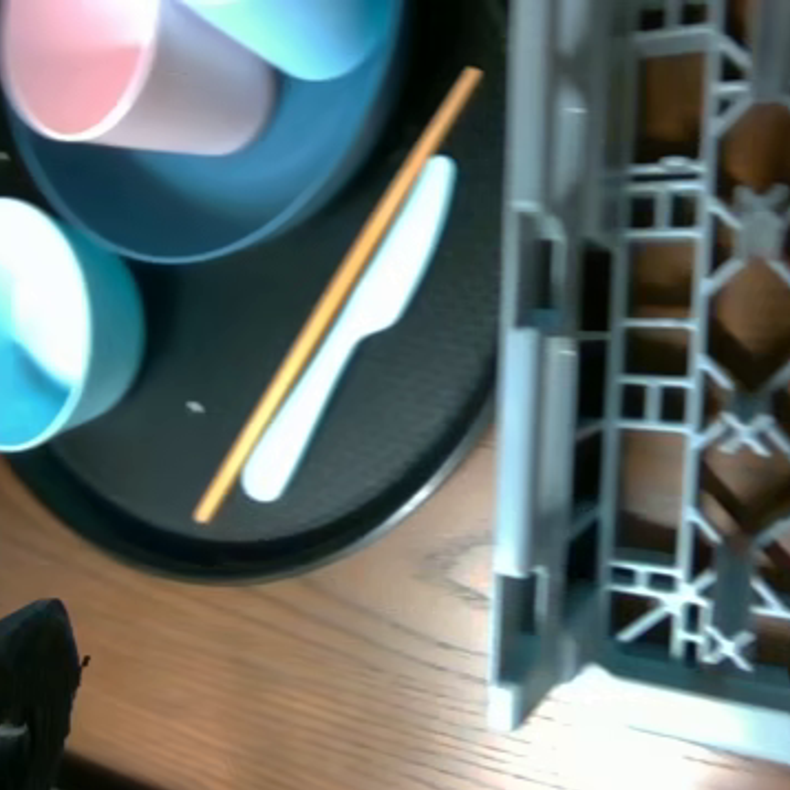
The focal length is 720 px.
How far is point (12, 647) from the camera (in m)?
0.082
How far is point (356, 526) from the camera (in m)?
0.308
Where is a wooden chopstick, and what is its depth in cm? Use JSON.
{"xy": [431, 140], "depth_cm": 28.8}
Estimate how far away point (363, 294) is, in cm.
30.2
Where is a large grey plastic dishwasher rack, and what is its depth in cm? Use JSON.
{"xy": [599, 206], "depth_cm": 22.0}
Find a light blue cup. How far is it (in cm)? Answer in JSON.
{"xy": [29, 323], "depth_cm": 39.2}
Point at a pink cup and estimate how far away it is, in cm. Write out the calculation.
Position in the image: (186, 73)
Endpoints: (1, 77), (274, 77)
Apparent size = 274 - 1 = 273 px
Physical size ~ 10.2 cm
Depth = focal length * physical size / apparent size = 720 * 10.2 / 273 = 26.9 cm
